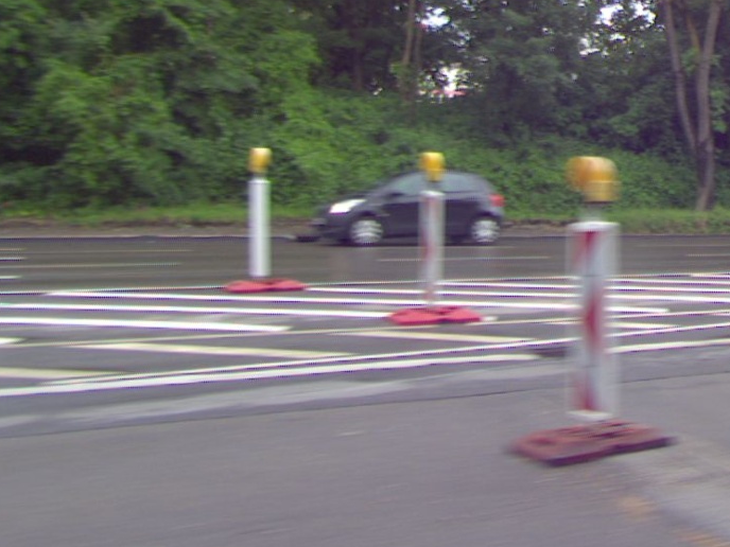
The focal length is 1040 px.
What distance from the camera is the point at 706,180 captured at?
1062 inches

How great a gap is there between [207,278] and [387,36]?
18618 mm

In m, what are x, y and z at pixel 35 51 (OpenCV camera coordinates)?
(-6.51, -4.43, 23.44)

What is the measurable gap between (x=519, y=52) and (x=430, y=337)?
54.5 feet

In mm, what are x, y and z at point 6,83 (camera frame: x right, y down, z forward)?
(-7055, -3786, 23546)

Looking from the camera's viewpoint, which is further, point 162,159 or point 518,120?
point 518,120

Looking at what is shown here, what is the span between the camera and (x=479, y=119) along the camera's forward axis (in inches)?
1124

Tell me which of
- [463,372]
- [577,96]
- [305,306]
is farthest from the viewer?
[577,96]

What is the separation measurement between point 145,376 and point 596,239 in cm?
363

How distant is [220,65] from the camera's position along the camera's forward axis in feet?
82.8

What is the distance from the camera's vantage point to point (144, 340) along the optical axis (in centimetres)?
926

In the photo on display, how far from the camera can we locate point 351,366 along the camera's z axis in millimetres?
8237

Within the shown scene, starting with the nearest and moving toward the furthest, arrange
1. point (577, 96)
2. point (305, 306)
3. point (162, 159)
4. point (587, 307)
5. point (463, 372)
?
1. point (587, 307)
2. point (463, 372)
3. point (305, 306)
4. point (162, 159)
5. point (577, 96)

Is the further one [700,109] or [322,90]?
[322,90]

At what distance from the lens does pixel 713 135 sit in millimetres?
31356

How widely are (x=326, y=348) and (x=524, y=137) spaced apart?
18.9 m

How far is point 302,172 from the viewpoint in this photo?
24.6m

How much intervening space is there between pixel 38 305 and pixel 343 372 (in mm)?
4344

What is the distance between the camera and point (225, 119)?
84.0 feet

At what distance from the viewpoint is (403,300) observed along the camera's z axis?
11.2 meters

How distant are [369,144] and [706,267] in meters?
12.8

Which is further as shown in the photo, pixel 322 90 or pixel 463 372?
pixel 322 90

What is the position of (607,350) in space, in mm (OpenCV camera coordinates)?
(1353, 431, 5821)
